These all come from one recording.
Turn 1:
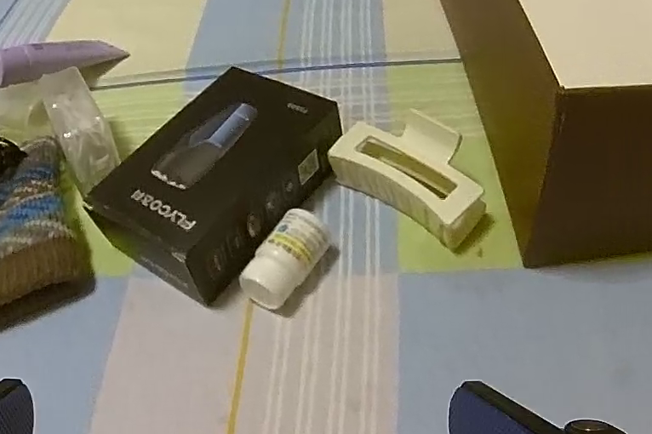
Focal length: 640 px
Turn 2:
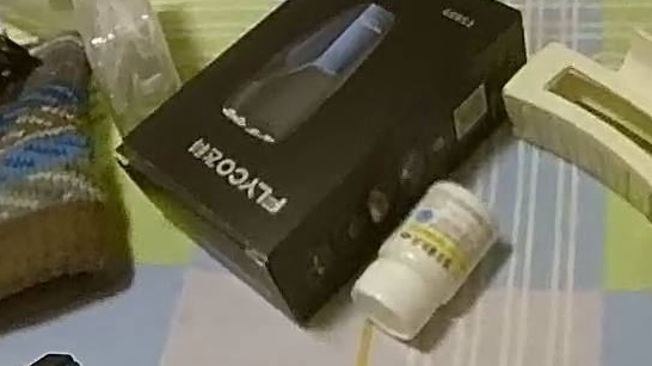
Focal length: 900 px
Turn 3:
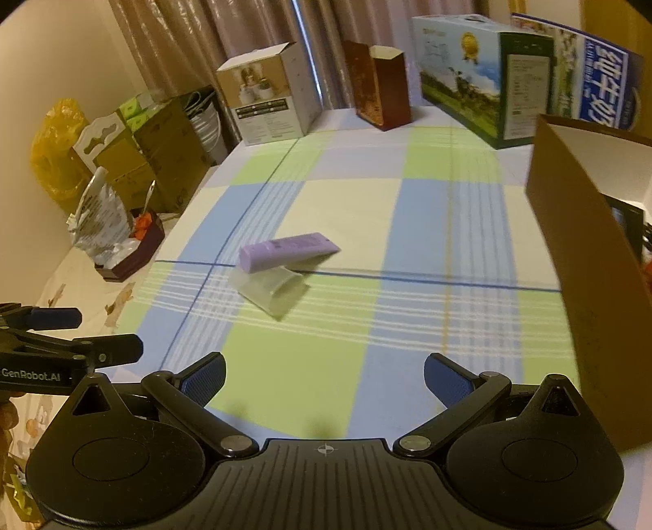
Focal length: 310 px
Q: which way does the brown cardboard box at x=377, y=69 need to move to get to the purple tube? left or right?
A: left
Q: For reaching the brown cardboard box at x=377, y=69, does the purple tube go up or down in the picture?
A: up
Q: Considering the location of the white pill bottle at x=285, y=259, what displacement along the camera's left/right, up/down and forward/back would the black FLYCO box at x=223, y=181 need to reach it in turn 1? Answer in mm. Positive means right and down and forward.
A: (29, 38, -12)
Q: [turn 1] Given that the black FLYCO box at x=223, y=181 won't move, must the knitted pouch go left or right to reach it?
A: right
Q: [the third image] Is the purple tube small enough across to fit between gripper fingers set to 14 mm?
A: no
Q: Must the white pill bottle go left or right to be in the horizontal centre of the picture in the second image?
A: left
